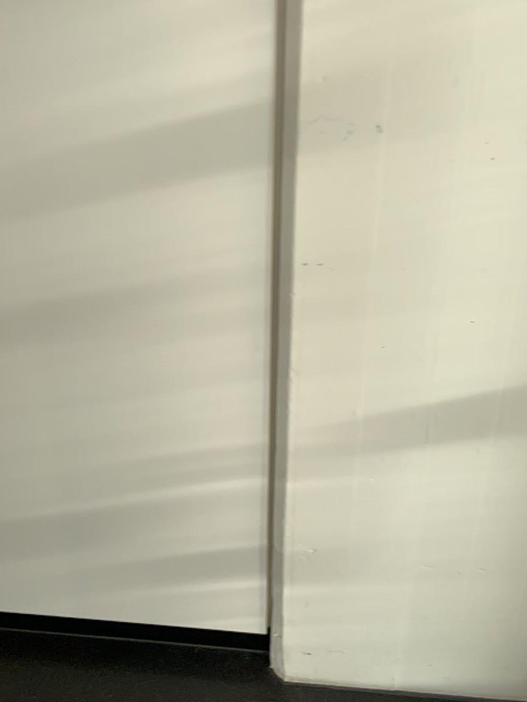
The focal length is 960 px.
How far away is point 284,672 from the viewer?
177cm

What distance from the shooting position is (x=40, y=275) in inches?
57.5

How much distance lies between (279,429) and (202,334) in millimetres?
197

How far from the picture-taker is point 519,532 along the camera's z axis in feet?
5.10

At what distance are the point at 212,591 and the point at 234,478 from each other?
272mm

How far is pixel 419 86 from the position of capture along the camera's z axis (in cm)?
122

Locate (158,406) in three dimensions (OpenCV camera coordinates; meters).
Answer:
(-0.17, 0.09, 1.56)

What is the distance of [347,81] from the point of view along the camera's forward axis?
123cm

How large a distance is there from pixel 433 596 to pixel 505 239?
0.66m

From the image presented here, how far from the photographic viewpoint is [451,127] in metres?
1.24

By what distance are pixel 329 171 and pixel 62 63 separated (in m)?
0.38

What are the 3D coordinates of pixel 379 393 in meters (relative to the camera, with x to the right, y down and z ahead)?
(0.17, 0.06, 1.45)

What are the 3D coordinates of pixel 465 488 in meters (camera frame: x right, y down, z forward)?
(0.32, 0.22, 1.52)

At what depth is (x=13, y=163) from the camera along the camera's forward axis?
4.51 ft

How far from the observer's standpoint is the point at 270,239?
1399mm

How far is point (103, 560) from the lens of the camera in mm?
1745
